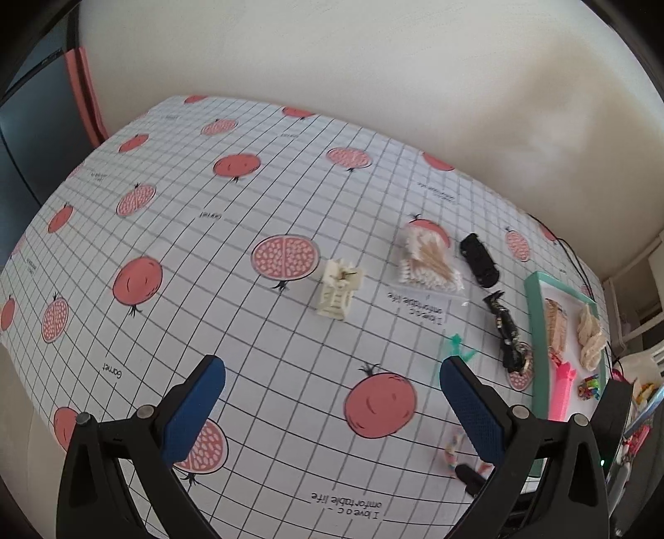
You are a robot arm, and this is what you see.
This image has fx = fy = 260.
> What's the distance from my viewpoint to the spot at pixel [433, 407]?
0.220m
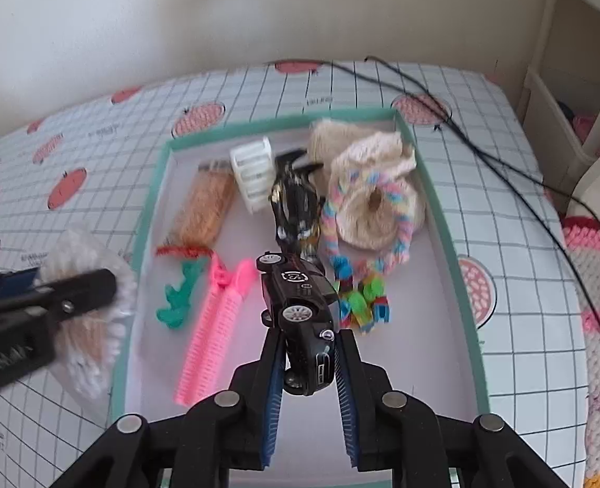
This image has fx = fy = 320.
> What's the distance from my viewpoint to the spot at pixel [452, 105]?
0.317m
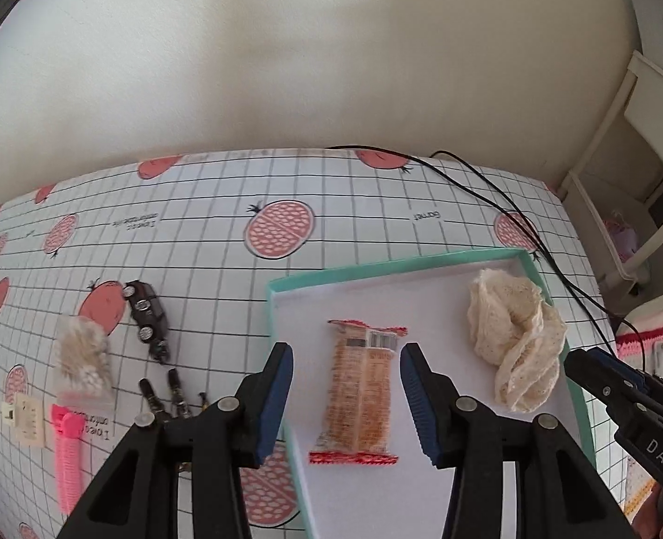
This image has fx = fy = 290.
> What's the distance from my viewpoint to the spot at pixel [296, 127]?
0.369m
